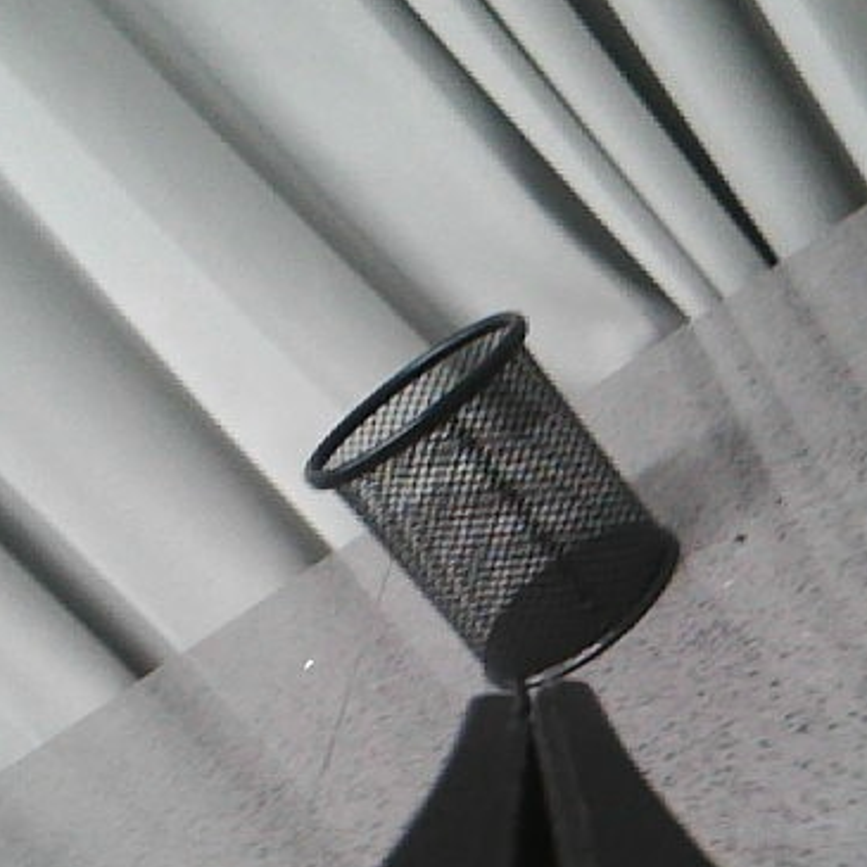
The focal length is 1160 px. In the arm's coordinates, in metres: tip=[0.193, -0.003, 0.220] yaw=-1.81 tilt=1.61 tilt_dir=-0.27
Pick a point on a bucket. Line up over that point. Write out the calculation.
Bucket: at (490, 497)
Spot straight below the gripper: below the picture
Offset right in the picture: about -0.040 m
Offset up in the picture: about 0.232 m
Picture right, in the arm's axes = (cos(yaw), sin(yaw)) = (cos(-1.81), sin(-1.81)) = (-0.237, -0.972)
Picture up, in the arm's axes = (-sin(yaw), cos(yaw)) = (0.972, -0.237)
Move = offset right * picture right + offset up * picture up = -0.040 * (-0.237, -0.972) + 0.232 * (0.972, -0.237) = (0.235, -0.016) m
Target = tip + move = (0.193, -0.003) + (0.235, -0.016) = (0.428, -0.019) m
Distance to move = sqrt(0.235^2 + (-0.016)^2) = 0.236 m
Lined up to begin with (within 0.02 m)? 0.236 >= 0.02, so no
